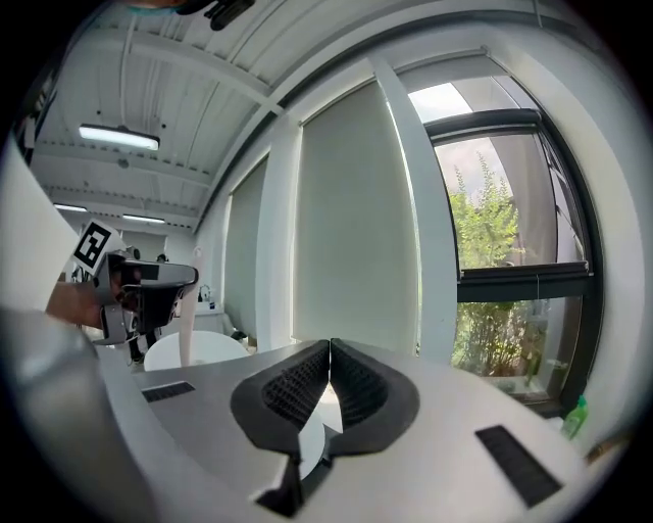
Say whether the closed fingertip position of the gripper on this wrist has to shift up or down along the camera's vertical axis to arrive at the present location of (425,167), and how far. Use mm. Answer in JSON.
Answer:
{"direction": "up", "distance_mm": 349}

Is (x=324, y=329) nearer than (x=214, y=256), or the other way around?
(x=324, y=329)

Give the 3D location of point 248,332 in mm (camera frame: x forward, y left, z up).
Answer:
(1655, 967, -873)

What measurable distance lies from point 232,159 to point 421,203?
7.993 ft

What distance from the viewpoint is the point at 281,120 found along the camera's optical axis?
1.157 metres

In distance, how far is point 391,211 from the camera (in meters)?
0.660

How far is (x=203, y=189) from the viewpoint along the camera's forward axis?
8.339 ft

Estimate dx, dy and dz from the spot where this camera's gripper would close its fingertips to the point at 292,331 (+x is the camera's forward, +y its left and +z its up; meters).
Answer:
(0.938, 0.252, -0.460)

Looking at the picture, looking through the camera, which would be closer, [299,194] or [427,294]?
[427,294]

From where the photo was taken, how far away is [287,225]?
1078mm

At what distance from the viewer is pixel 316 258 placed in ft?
3.078

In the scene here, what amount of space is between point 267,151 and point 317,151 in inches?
34.71

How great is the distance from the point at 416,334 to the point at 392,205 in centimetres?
57.1

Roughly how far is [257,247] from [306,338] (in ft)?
2.431

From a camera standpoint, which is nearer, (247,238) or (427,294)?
(427,294)

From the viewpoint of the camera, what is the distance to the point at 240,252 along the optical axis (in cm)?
184.7

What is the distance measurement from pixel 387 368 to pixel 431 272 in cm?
44.6

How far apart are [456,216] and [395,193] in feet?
1.033

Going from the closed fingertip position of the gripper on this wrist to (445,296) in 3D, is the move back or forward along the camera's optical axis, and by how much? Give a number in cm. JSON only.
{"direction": "forward", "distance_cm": 28.7}

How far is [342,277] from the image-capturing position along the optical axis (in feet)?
2.656

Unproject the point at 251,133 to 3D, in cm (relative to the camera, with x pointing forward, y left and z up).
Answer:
(138.0, 88.9, 147.8)

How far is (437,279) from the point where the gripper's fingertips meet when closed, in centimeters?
44.9

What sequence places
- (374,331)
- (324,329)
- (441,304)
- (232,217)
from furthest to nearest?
(232,217)
(324,329)
(374,331)
(441,304)

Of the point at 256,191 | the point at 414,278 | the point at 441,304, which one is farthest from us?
the point at 256,191

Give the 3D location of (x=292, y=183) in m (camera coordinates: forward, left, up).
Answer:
(1.124, 0.281, 0.608)

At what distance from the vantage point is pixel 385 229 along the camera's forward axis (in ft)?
2.215

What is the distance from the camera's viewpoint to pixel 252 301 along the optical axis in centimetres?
157.5
